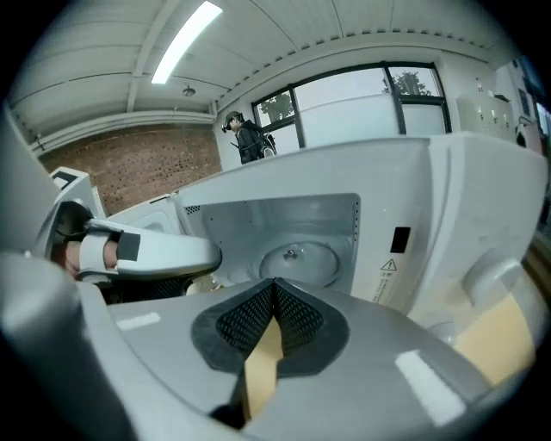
For the point at (168,153) and the point at (291,241), whose distance to the camera is larger? the point at (168,153)
I need to know: is the point at (315,116) nearer the camera than the point at (252,168) is? Write 1 for yes and 0 for no. 0
Which object, the point at (273,164) or the point at (166,156), has more distance to the camera? the point at (166,156)
how far is the point at (291,241) from the point at (315,116) in real life 2.47 m
Work out how far the point at (183,170) is from the camera's viewpoint. 2.35 m
What's the straight distance from the point at (183,170) over to the point at (273,164)? 3.13 m
